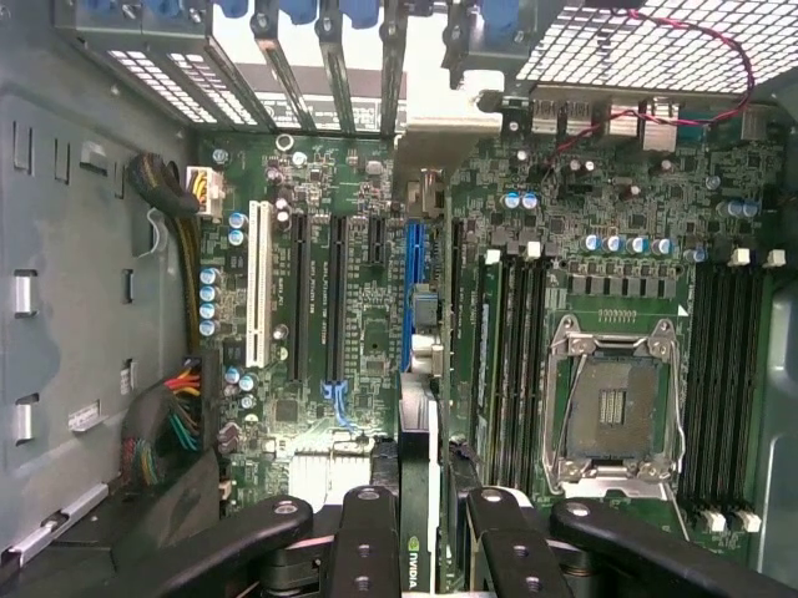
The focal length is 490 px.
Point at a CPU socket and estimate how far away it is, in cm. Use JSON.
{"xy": [614, 436], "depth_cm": 27.8}
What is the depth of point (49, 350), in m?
0.157
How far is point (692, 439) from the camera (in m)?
0.278
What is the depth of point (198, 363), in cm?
24.3
